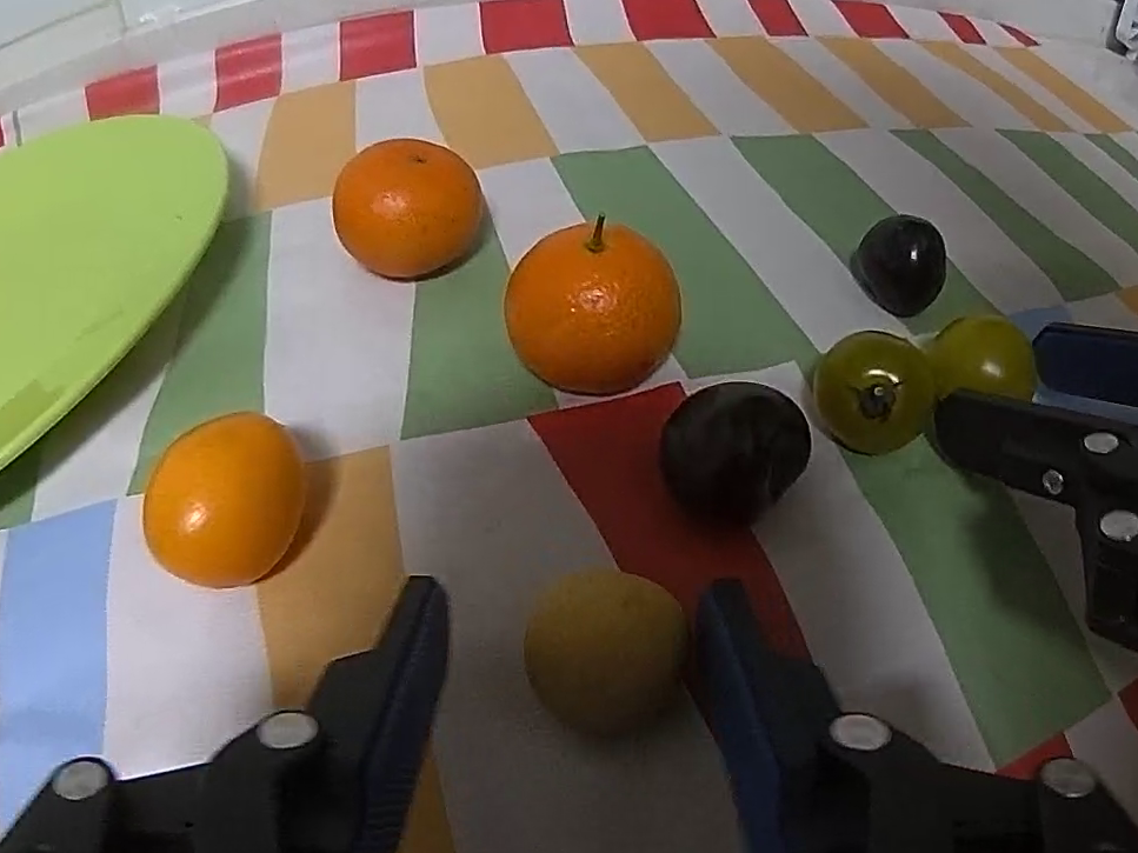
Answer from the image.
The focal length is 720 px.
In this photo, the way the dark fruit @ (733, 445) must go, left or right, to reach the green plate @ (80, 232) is left.
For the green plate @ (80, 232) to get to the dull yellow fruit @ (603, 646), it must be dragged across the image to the right.
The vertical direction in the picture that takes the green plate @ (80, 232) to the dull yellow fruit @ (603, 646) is down.
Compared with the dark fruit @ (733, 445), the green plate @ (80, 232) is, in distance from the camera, farther.
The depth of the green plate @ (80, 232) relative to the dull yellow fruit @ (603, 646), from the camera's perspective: farther.
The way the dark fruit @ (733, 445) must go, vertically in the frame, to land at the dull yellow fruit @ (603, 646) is down.
